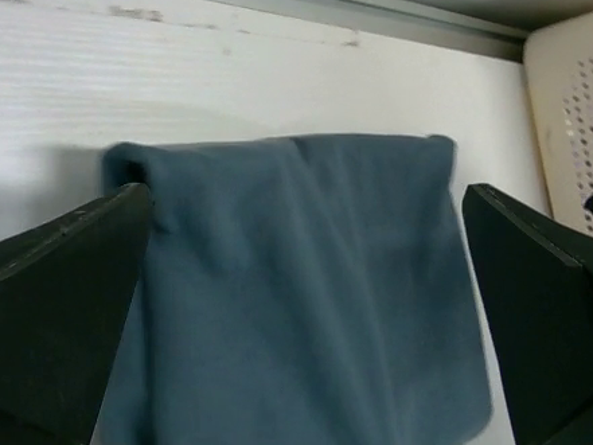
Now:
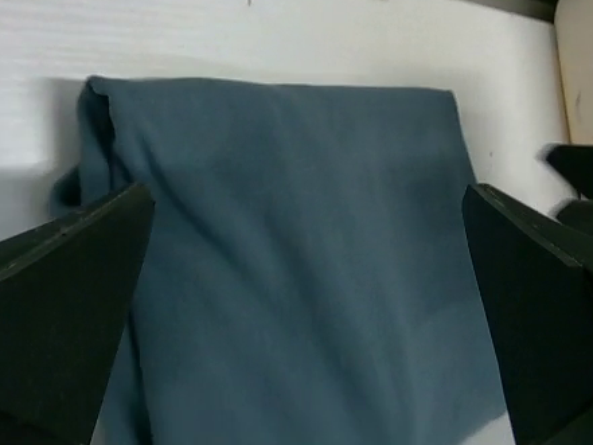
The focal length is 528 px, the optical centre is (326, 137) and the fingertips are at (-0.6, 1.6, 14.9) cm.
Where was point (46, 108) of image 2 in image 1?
[48, 150]
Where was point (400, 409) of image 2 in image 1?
[382, 439]
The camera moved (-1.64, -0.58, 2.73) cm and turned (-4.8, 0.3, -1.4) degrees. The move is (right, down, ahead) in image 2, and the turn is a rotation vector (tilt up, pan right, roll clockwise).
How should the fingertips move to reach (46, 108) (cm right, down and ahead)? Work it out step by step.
Match in image 1: (48, 150)
Lens distortion: small
With the camera's turn undone = (48, 150) rotated by (4.8, -0.3, 1.4) degrees = (44, 99)
Shift in y = 99 - 108 = -9 px, too small to triangulate
Depth ≈ 19.2 cm
Right of the camera = (x - centre x) · depth / focal length = (46 - 326) · 19.2 / 528 = -10.2 cm
Down from the camera = (y - centre y) · depth / focal length = (108 - 137) · 19.2 / 528 = -1.1 cm
From the fingertips = (right, down, depth) - fingertips = (-10.2, -1.1, 19.2) - (-0.6, 1.6, 14.9) = (-9.6, -2.7, 4.3) cm
Between the fingers? no
